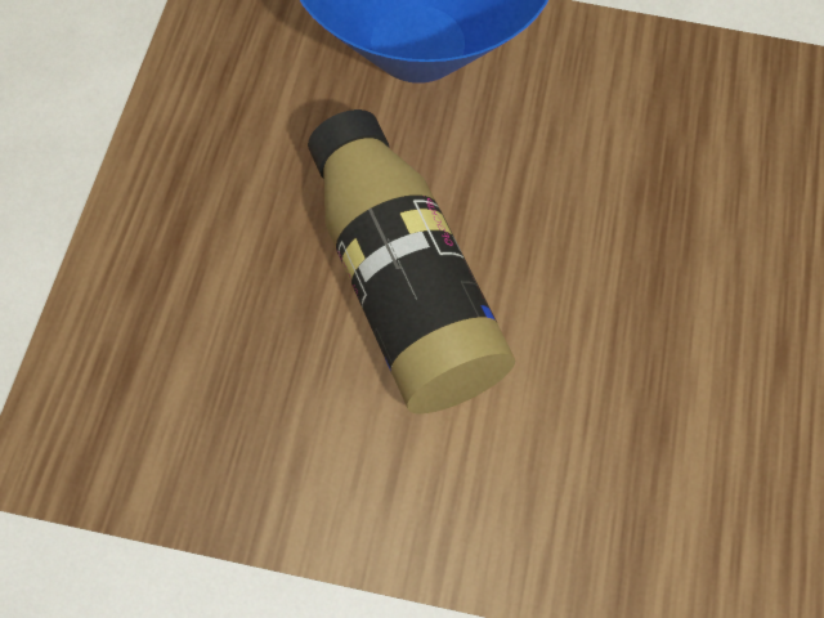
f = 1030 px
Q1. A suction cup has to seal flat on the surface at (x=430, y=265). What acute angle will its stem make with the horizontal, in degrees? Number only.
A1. 80

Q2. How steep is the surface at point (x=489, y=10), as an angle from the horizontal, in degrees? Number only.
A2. 59

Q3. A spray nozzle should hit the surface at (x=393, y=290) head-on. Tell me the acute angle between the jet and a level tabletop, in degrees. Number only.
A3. 56

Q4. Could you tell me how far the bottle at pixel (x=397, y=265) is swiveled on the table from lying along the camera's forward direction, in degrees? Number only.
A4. 27

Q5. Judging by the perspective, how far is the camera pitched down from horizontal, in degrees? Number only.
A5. 65

